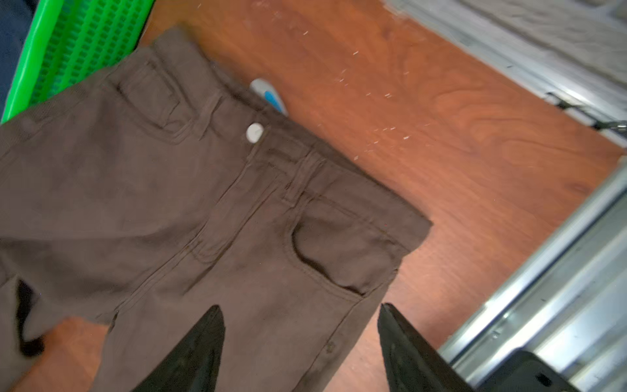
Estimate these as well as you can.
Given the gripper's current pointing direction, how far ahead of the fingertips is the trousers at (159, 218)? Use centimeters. 15.1
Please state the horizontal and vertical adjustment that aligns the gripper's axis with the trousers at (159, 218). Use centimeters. 17.0 left, then 4.8 down
